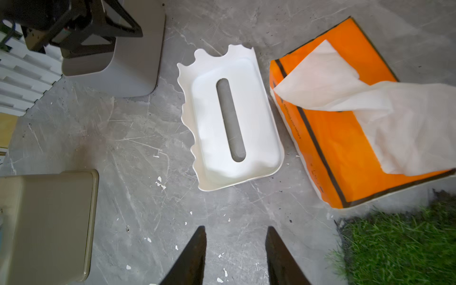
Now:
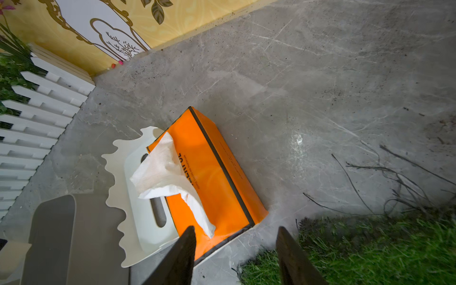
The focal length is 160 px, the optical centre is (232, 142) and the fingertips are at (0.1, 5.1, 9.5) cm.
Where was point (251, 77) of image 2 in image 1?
[399, 13]
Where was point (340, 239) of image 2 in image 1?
out of view
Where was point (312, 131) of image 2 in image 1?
out of view
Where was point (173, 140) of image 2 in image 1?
[336, 51]
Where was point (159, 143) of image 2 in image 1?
[313, 52]
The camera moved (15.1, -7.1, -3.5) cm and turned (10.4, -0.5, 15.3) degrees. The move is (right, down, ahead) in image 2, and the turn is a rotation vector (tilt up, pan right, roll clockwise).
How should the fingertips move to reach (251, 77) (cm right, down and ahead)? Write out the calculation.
Same point in image 1: (399, 13)
Lens distortion: small
With the camera's turn undone = (399, 13) rotated by (-10.4, 0.5, -15.3) degrees = (348, 21)
Parallax in x = 348 - 251 = 97 px
Pixels from centre = 348 - 232 = 116 px
Depth = (focal length * move right - pixels from centre * move ahead) / parallax = (160 * 15.1 - 116 * (-3.5)) / 97 = (2416 - (-406)) / 97 = 2822 / 97 = 29.1 cm
Right of the camera ≈ 3.5 cm
Down from the camera ≈ -11.1 cm
Offset = (right, down, depth) - fingertips = (3.5, -11.1, 29.1) - (0.1, 5.1, 9.5) = (3.4, -16.2, 19.6) cm
Between the fingers? no
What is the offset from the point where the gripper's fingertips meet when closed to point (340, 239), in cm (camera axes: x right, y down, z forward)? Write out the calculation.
Same point in image 1: out of view, so can't triangulate
Depth ≈ 17.5 cm
Right of the camera ≈ 11.8 cm
Down from the camera ≈ 9.8 cm
Offset = (right, down, depth) - fingertips = (11.8, 9.8, 17.5) - (0.1, 5.1, 9.5) = (11.7, 4.7, 8.0) cm
Between the fingers? no
